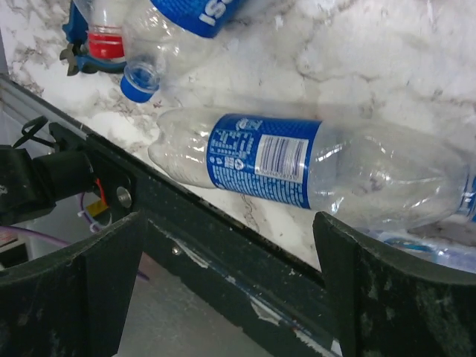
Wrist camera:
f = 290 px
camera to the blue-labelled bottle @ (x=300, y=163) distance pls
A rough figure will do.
6 inches
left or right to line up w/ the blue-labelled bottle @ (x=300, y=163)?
Right
